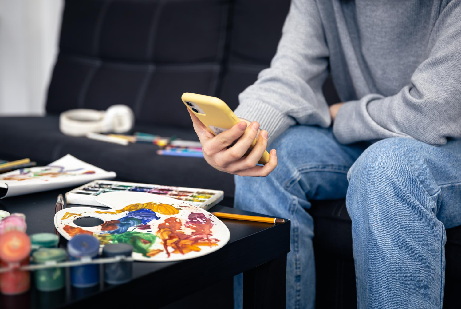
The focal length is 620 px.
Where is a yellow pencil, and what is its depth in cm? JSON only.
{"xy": [248, 218], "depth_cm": 79.8}
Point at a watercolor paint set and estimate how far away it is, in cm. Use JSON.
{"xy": [167, 191], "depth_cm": 89.4}
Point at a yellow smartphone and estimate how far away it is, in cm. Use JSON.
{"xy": [214, 115], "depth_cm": 79.0}
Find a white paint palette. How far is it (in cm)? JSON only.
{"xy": [148, 226], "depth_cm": 73.4}
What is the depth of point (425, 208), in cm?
82.1
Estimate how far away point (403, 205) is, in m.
0.818
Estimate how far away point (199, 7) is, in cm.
181.5
